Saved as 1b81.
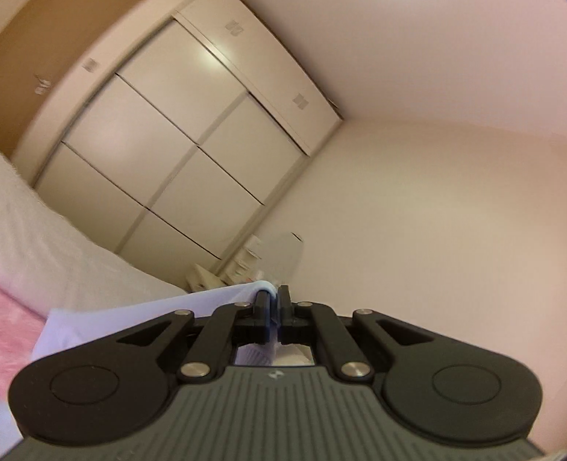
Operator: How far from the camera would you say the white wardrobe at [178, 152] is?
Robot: 184 cm
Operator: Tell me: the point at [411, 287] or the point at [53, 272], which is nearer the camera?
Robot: the point at [53, 272]
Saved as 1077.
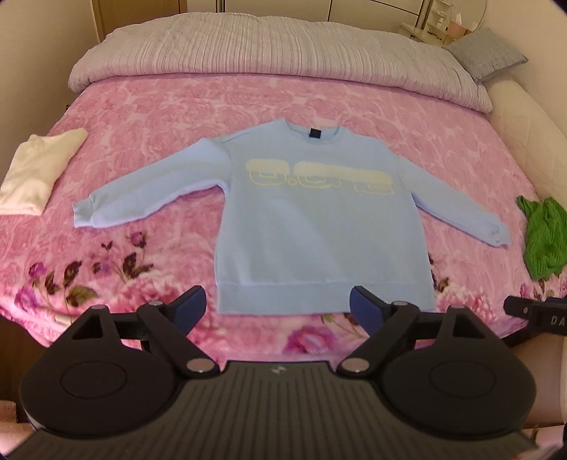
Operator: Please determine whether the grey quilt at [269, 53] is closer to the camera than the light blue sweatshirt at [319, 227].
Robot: nope
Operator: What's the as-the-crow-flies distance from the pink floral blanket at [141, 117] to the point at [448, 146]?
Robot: 105 cm
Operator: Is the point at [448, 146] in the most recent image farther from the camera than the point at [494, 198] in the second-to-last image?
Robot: nope
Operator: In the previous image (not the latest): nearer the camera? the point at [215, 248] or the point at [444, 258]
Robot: the point at [444, 258]
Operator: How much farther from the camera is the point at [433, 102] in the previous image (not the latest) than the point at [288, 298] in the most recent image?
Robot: 110 cm
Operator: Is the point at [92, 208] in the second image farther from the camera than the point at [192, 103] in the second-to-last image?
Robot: nope
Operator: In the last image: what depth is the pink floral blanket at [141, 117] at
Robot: 72 cm
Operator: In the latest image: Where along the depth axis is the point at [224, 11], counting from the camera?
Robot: 156 cm
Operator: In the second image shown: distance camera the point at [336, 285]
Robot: 47 cm
